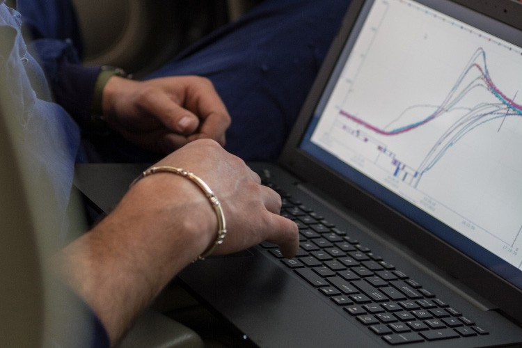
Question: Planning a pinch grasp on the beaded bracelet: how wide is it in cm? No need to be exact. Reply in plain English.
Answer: From the image, the width of the beaded bracelet is estimated at 6 centimetres.

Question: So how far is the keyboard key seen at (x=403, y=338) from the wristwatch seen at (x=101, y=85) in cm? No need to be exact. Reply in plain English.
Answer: In the real scene, the keyboard key seen at (x=403, y=338) and the wristwatch seen at (x=101, y=85) are separated by 44 centimetres, point to point.

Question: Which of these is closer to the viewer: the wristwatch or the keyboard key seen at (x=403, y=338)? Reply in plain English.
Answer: In the depth comparison of the wristwatch and the keyboard key seen at (x=403, y=338), the closer one is the keyboard key.

